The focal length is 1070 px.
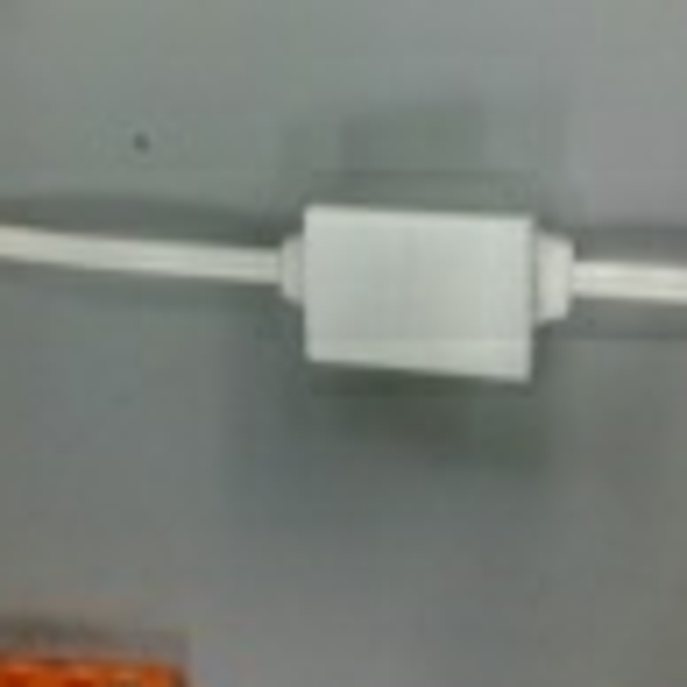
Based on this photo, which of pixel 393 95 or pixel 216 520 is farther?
pixel 216 520

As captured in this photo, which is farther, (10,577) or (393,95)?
(10,577)

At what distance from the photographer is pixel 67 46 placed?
0.22 metres

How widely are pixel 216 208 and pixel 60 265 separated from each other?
0.04 metres

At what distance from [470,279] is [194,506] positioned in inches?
3.47

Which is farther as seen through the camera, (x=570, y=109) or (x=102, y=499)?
(x=102, y=499)

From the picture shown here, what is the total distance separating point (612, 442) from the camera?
228 millimetres

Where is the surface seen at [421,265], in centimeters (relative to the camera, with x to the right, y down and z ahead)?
(1.4, -1.4, 19.8)

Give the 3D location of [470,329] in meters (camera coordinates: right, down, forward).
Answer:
(0.024, -0.003, 0.201)

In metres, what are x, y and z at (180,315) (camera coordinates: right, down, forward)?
(-0.035, -0.006, 0.233)

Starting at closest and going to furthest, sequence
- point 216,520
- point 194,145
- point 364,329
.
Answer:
point 364,329, point 194,145, point 216,520

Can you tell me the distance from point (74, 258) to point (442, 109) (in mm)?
81

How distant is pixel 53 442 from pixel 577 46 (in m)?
0.14

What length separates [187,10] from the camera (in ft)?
0.71

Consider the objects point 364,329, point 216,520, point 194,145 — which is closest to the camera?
point 364,329

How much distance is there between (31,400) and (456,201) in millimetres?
104

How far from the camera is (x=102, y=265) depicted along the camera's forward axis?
0.22 metres

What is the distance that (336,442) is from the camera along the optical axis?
0.24 m

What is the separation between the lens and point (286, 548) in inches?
9.63

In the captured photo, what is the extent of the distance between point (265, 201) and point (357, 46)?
3.7 centimetres

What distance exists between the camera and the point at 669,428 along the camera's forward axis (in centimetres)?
22.5

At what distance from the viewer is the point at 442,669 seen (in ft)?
0.81

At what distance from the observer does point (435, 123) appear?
215 mm
